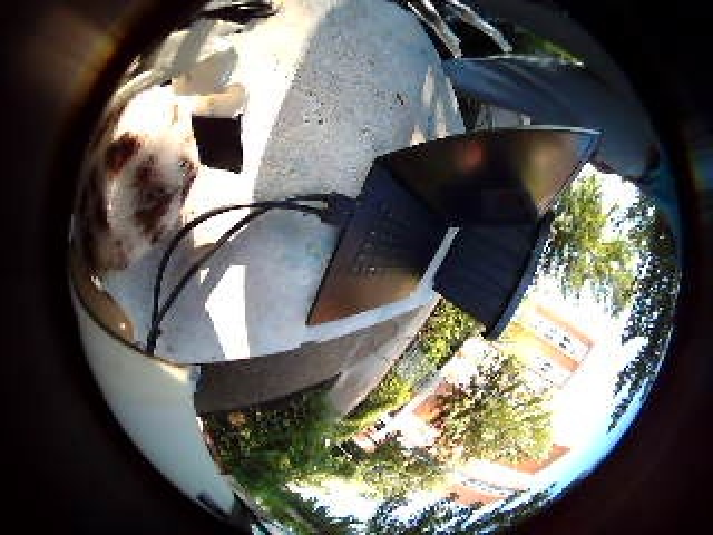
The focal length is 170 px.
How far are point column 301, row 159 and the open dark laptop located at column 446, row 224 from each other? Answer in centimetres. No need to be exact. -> About 39 cm
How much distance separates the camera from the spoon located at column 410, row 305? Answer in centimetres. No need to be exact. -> I can't see the spoon here.
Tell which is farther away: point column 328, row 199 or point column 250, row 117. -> Point column 328, row 199
